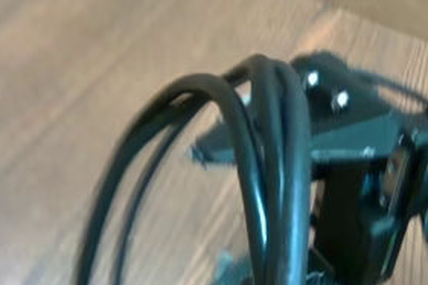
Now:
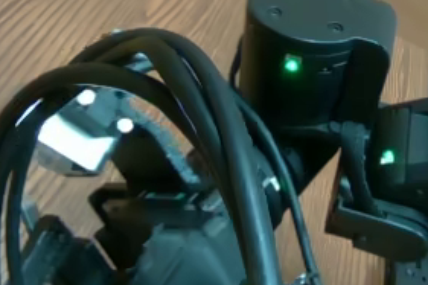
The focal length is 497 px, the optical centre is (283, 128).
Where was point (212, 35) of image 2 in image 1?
hidden
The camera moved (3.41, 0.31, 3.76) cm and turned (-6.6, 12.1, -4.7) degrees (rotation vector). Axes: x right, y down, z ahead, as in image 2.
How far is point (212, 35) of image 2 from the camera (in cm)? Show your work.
Same point in image 1: hidden, so can't triangulate
Estimated depth ≈ 64.2 cm
